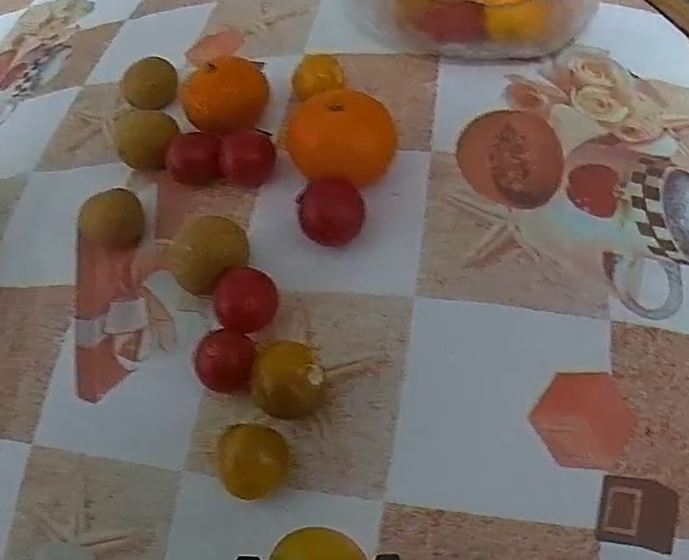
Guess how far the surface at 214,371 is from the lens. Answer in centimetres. The surface at 214,371 lies at roughly 16.8 centimetres from the camera.
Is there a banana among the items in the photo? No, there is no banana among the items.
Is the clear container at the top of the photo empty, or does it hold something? It holds some items
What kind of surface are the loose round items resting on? A patterned, checkered tablecloth
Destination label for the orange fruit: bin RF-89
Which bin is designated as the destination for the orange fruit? Bin RF-89
